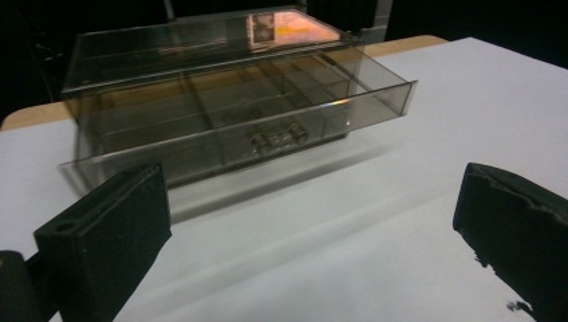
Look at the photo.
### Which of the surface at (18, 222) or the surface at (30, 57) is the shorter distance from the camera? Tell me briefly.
The surface at (18, 222).

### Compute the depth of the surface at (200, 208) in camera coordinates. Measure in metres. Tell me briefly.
That's 0.249 m.

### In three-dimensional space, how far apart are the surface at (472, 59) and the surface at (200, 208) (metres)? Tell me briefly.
0.521 m or so.

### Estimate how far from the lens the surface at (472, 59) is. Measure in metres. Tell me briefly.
Maybe 0.503 m.

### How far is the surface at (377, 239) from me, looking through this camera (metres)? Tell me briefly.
It's 0.226 m away.

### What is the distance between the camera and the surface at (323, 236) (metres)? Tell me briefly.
It's roughly 0.228 m from the lens.

